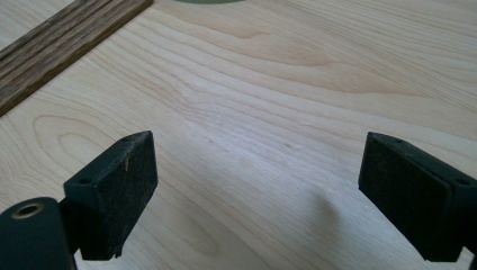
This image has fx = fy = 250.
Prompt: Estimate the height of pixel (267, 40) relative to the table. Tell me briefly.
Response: Relative to the table, the height of pixel (267, 40) is 0.0cm.

